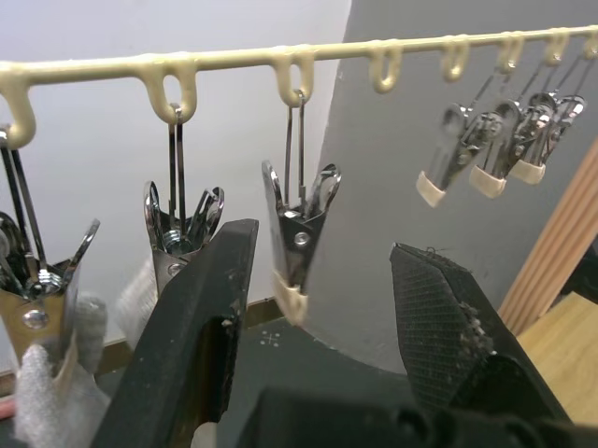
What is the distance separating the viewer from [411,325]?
0.086 m

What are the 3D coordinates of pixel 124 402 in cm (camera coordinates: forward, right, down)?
(4.9, -2.4, 2.5)

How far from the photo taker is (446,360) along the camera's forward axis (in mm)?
71

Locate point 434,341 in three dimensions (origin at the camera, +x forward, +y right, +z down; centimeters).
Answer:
(7.6, 2.8, 2.5)

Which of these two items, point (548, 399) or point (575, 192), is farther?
point (575, 192)

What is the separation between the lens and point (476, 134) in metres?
0.205

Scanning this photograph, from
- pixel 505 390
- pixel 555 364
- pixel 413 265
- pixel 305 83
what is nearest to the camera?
pixel 505 390

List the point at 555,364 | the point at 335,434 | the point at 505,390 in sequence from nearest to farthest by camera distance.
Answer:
the point at 335,434, the point at 505,390, the point at 555,364

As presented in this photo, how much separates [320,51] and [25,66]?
0.091 metres

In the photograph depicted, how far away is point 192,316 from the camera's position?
0.064 meters

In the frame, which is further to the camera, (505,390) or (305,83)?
(305,83)

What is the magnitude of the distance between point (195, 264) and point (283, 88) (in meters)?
0.088

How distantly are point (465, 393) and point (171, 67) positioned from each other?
0.122 metres

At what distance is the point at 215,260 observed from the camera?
78mm

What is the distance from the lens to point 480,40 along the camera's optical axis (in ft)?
0.524

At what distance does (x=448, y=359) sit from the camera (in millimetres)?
71

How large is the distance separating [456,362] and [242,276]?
4.4 cm

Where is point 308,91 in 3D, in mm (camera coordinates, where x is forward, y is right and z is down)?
(146, 4, -53)

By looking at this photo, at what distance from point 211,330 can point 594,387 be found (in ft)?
1.221

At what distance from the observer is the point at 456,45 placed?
0.159m

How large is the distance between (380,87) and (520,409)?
0.457ft

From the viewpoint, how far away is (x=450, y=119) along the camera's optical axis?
0.212 m

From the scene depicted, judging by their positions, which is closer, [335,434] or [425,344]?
[335,434]
